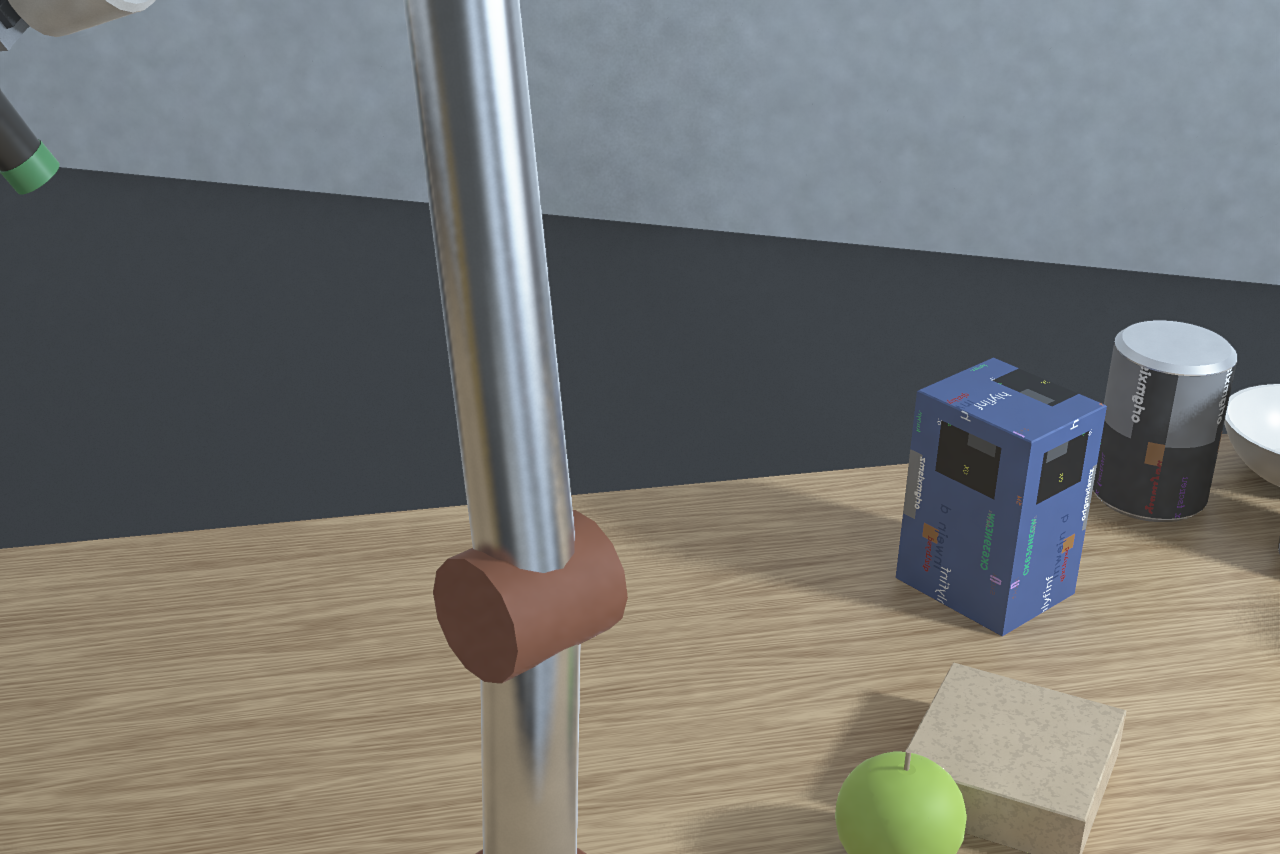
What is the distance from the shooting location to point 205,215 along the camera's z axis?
3.817 metres

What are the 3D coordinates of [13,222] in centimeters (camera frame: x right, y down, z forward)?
(-132.1, -43.1, 374.9)

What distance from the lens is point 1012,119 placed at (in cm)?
360.1

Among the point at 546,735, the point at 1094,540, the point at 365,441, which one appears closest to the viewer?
the point at 546,735

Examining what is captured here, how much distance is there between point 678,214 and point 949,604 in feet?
9.373

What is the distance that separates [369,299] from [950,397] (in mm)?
2570

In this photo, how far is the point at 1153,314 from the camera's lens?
137.91 inches

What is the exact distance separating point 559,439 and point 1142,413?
54.4cm

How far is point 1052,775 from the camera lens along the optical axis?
0.851 m

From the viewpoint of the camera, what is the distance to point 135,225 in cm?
375.5

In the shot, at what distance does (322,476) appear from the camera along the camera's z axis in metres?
2.837

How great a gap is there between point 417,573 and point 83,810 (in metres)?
0.256

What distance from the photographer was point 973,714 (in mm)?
892

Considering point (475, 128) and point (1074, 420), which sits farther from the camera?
point (1074, 420)

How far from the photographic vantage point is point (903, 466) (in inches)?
46.41

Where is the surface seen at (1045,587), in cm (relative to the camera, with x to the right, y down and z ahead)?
(23.2, 9.2, 101.8)
